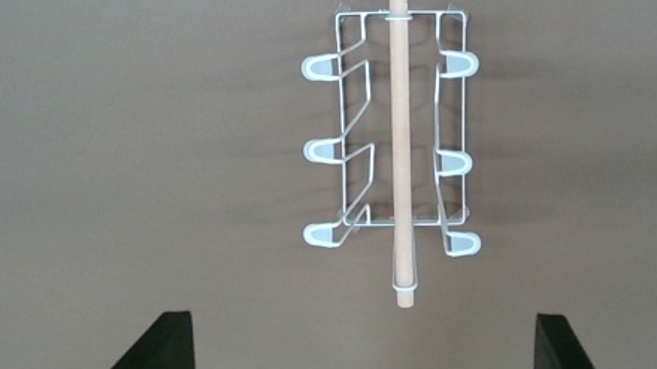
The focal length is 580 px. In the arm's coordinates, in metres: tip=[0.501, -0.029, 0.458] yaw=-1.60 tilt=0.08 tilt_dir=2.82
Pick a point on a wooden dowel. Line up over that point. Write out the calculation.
Wooden dowel: at (403, 242)
Going straight down, the gripper lands at: (395, 152)
Gap right in the image ≈ 0.005 m
Gap up in the image ≈ -0.074 m
Image right, in the arm's axes = (cos(yaw), sin(yaw)) = (cos(-1.60), sin(-1.60)) = (-0.029, -1.000)
Image up, in the arm's axes = (-sin(yaw), cos(yaw)) = (1.000, -0.029)
Move = gap right · image right + gap up · image up = 0.005 · (-0.029, -1.000) + (-0.074) · (1.000, -0.029) = (-0.074, -0.003) m
New position = tip + move = (0.501, -0.029) + (-0.074, -0.003) = (0.427, -0.032) m
Length of the move = √((-0.074)² + (-0.003)²) = 0.074 m
Lined up before moving (within 0.02 m)? 0.074 ≥ 0.02, so no
